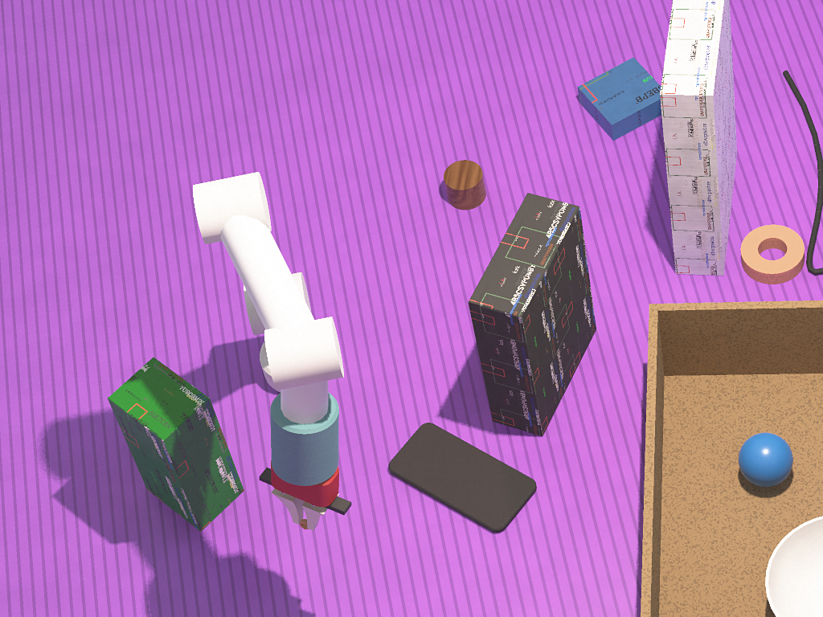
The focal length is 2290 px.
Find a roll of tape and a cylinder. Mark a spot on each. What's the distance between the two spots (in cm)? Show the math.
Roll of tape: pixel (772, 267), depth ≈ 251.6 cm
Cylinder: pixel (464, 185), depth ≈ 263.0 cm
Difference in the image plane ≈ 34.9 cm
Depth difference = 263.0 − 251.6 = 11.4 cm
Distance = √(difference in the image plane² + depth difference²) = √(34.9² + 11.4²) = 36.7 cm
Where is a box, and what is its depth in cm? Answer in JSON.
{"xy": [699, 132], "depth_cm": 235.8}
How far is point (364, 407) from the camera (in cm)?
250.5
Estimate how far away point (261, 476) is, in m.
2.246
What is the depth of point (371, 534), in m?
2.405
